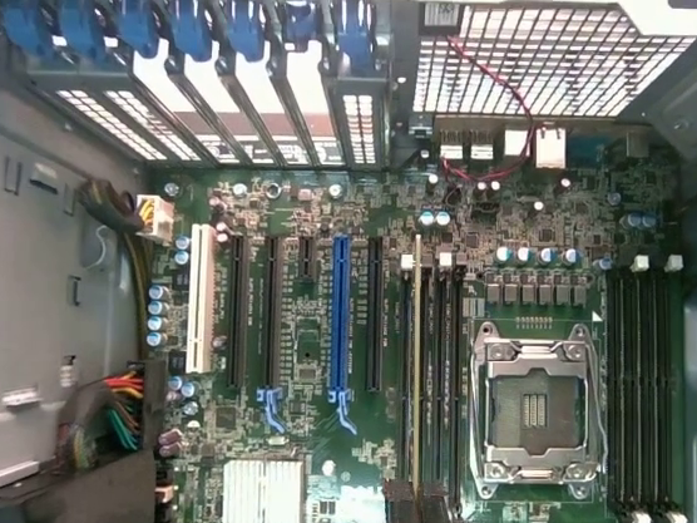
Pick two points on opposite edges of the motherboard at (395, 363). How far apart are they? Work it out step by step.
Real size: about 30.6 cm
Edges: (170, 367), (681, 360)
Apparent size = sqrt((681 - 170)^2 + (367 - 360)^2) = 511 px
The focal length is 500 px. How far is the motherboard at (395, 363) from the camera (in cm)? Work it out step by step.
Distance from the camera = focal length * real size / apparent size = 500 * 30.6 / 511 = 29.9 cm
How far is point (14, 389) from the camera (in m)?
0.201
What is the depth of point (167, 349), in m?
0.294
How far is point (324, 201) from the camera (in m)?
0.301
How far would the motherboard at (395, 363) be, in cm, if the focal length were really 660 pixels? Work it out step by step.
Distance from the camera = focal length * real size / apparent size = 660 * 30.6 / 511 = 39.5 cm
